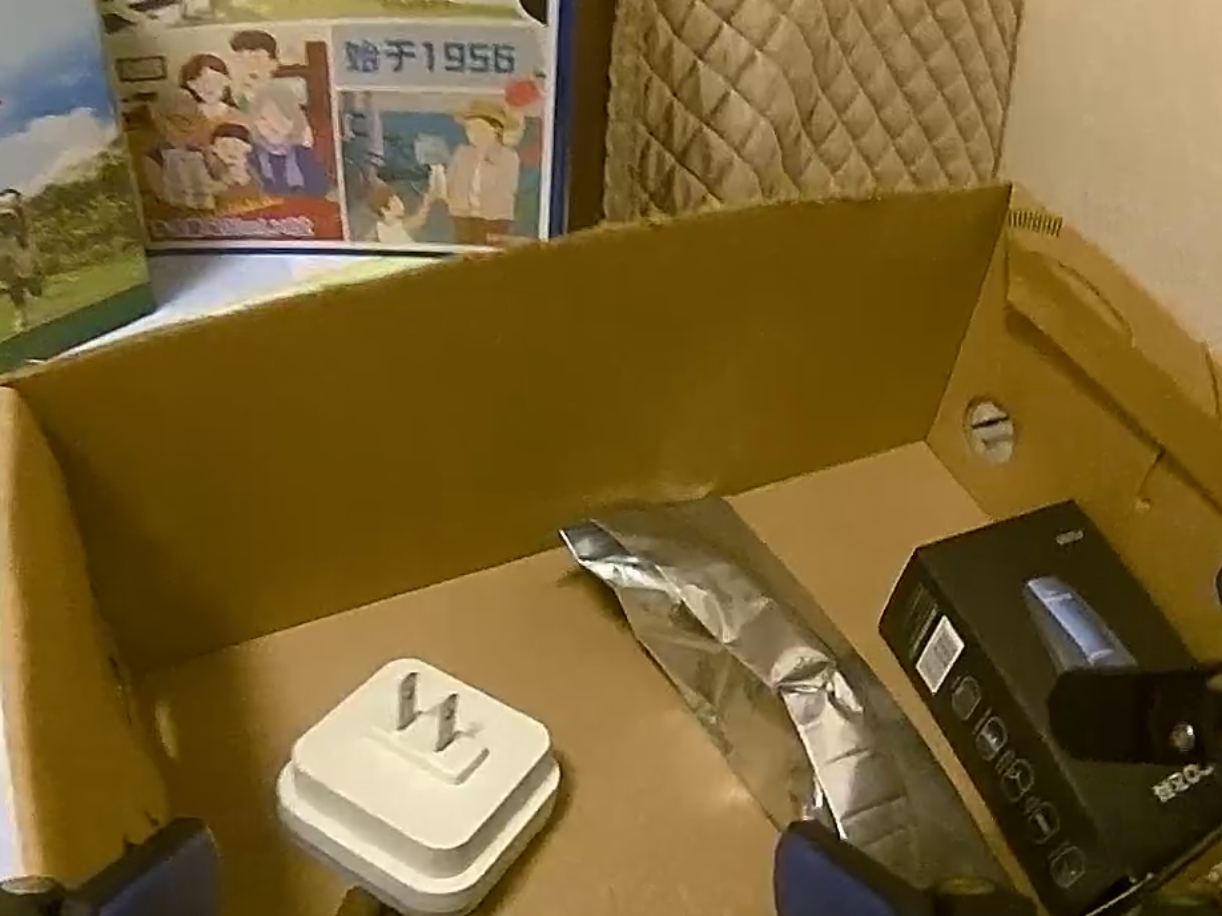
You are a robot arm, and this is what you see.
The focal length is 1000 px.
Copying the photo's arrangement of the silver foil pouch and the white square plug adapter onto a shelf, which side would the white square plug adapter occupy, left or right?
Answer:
left
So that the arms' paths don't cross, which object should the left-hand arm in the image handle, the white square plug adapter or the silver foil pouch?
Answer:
the white square plug adapter
